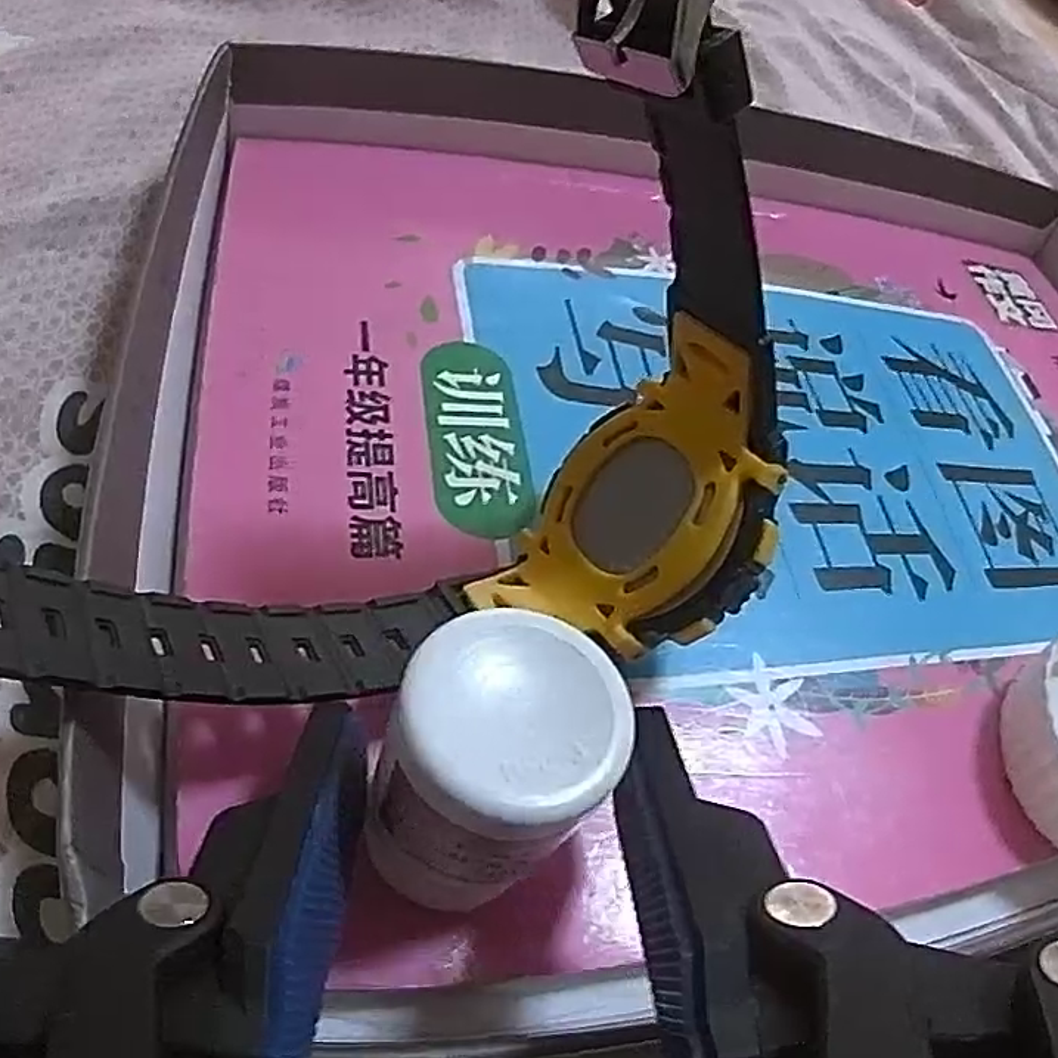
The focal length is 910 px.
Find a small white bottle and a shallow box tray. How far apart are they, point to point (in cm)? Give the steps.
Small white bottle: pixel (506, 768), depth: about 9.4 cm
Shallow box tray: pixel (196, 192), depth: about 18.9 cm
Gap across the image: about 11.9 cm
Depth gap = 18.9 - 9.4 = 9.5 cm
Distance = sqrt(gap across the image^2 + depth gap^2) = sqrt(11.9^2 + 9.5^2) = 15.2 cm
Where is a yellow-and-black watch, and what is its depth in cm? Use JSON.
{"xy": [647, 517], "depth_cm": 14.6}
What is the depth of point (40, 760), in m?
0.126
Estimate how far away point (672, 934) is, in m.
0.079
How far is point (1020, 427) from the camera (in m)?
0.230
